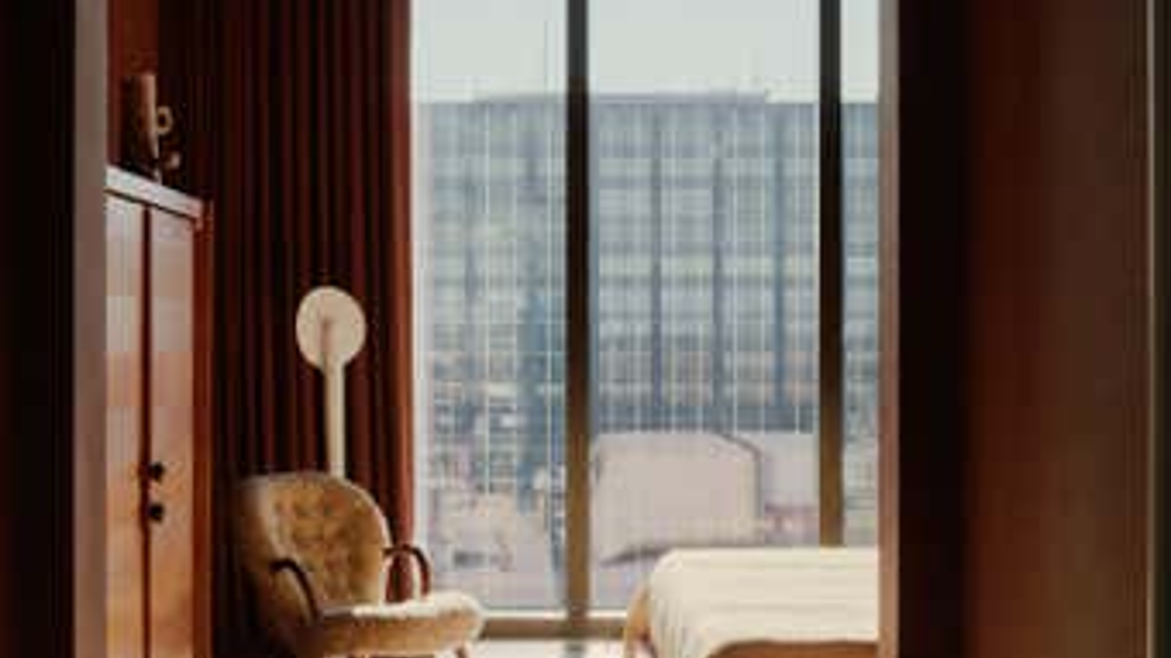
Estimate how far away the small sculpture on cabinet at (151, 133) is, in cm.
442.6
